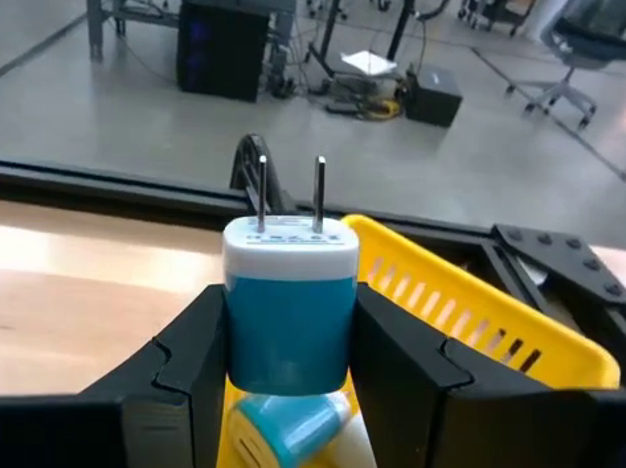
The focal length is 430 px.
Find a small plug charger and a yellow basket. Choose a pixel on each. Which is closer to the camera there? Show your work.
Small plug charger: at (290, 253), depth ≈ 8.9 cm
Yellow basket: at (523, 339), depth ≈ 17.3 cm
Comparison: 8.9 < 17.3
Answer: small plug charger
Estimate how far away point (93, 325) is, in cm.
20.0
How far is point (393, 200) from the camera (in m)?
2.028
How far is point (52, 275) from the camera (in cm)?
21.9
